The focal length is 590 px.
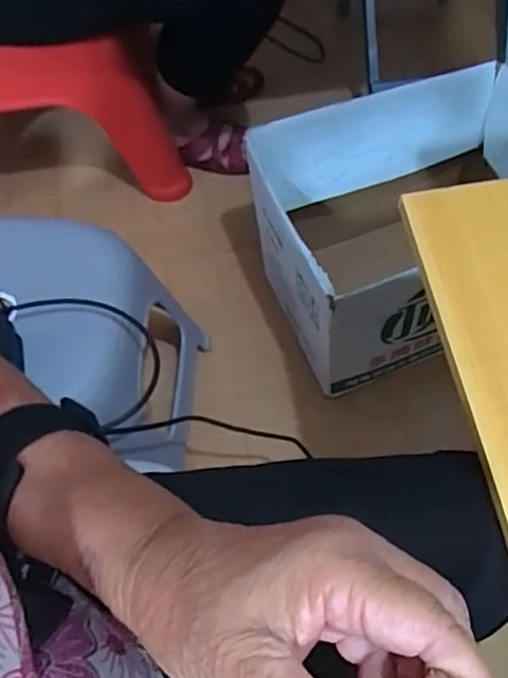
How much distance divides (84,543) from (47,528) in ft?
0.06

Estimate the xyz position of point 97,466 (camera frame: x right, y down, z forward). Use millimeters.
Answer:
(-62, 55, 258)

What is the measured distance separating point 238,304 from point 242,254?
0.10m

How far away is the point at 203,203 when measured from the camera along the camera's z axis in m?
1.11

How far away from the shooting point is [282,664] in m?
0.19

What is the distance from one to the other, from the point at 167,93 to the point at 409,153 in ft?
1.21

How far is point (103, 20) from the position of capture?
840 mm

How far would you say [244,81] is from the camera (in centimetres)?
120.2

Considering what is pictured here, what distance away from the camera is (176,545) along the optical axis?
22.7 cm

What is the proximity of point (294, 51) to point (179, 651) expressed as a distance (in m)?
1.19

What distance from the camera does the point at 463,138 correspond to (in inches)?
35.13

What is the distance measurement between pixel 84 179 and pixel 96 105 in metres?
0.20

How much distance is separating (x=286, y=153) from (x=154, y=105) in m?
0.26

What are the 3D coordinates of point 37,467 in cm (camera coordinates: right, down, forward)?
(-8.3, 5.3, 25.1)

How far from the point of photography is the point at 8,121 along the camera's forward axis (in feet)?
3.94

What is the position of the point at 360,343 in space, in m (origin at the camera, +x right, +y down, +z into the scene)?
(0.146, 0.008, 0.770)

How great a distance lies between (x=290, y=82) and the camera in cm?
120.2

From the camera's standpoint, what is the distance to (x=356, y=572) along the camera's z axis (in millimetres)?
193
